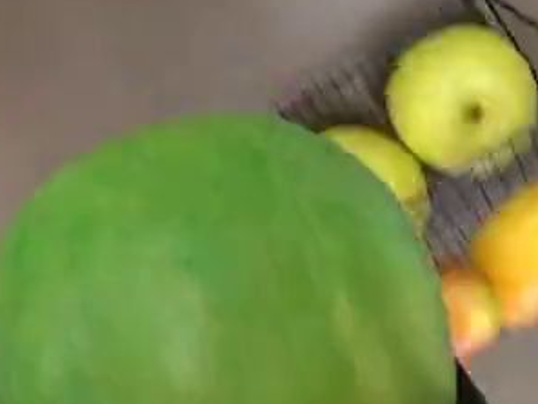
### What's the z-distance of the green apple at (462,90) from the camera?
The green apple at (462,90) sits about 49.8cm away.

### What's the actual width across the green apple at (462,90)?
Around 10.6cm, I'd say.

